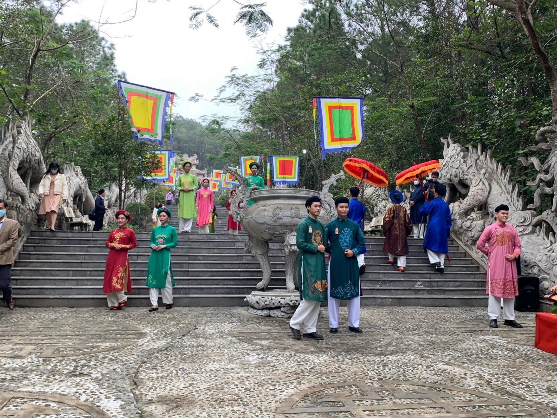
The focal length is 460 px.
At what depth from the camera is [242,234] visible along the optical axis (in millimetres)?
9211

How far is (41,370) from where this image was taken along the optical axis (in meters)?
3.41

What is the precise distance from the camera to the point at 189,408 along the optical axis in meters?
2.74

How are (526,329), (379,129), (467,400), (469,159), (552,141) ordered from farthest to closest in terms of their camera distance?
(379,129)
(469,159)
(552,141)
(526,329)
(467,400)

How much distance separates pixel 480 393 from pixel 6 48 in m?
12.4

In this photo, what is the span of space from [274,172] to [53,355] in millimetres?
12088

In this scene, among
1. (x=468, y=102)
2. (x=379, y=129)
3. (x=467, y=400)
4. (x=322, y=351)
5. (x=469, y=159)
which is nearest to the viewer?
(x=467, y=400)

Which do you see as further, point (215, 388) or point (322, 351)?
point (322, 351)

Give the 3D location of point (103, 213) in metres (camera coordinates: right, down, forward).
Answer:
(-4.52, 0.11, 11.88)

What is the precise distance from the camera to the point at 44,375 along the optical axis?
3287 mm

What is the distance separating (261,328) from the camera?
16.6 feet

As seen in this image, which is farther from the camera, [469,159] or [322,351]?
[469,159]

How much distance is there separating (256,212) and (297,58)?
1363 cm

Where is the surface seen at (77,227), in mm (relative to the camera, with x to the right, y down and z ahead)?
(-5026, 470, 11484)

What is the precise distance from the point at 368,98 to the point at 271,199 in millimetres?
10714

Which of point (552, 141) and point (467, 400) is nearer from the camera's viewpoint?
point (467, 400)

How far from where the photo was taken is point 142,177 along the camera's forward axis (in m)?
12.3

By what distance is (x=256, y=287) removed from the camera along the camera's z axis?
6.34 m

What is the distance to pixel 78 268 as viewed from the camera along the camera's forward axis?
7.41 meters

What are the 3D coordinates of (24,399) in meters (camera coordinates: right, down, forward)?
(-1.56, 1.16, 2.81)

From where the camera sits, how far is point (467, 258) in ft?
28.5

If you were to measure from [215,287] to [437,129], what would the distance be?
328 inches

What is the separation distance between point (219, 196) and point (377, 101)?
76.0 ft
